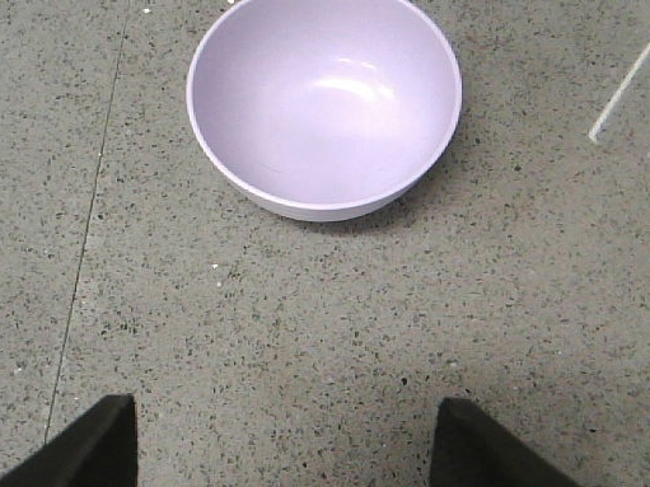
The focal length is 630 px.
Question: Operator question: how far should I jog the arm left/right and up/down to center on the bowl at x=325, y=102? I need it in cm.
Answer: In the wrist camera view, aligning the jaws with the bowl at x=325, y=102 takes a move of 2.3 cm to the right and 3.9 cm up.

